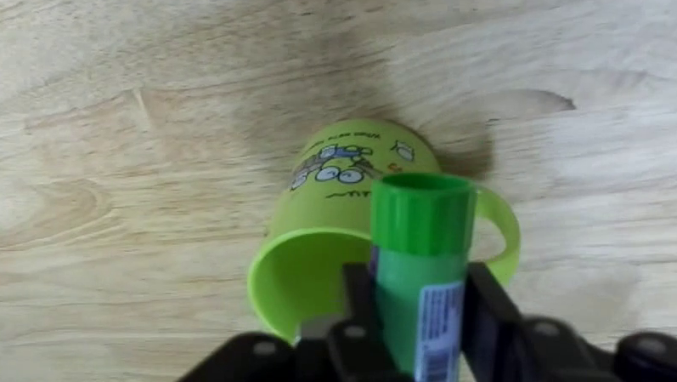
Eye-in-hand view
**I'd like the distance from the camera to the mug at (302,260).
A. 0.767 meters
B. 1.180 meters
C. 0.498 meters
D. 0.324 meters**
D.

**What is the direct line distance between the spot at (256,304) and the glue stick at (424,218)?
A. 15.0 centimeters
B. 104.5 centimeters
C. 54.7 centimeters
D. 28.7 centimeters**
A.

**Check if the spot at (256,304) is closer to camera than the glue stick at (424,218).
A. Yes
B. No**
B.

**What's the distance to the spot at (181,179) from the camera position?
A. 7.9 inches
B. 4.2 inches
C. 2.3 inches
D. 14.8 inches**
D.

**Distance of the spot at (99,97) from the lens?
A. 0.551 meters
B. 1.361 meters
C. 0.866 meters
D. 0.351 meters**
D.

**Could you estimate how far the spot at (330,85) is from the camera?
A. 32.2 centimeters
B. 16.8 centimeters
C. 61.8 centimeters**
A.

